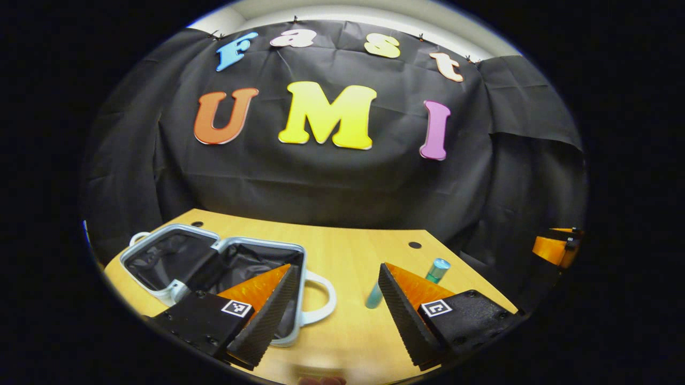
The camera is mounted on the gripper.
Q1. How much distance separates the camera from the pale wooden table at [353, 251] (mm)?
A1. 504 mm

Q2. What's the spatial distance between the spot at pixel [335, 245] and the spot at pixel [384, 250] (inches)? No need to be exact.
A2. 6 in

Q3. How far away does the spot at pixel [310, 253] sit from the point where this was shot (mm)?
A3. 471 mm

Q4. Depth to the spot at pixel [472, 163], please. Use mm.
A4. 631 mm

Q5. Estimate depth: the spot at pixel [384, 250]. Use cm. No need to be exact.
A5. 52 cm

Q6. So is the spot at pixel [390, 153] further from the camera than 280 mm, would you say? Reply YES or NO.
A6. YES

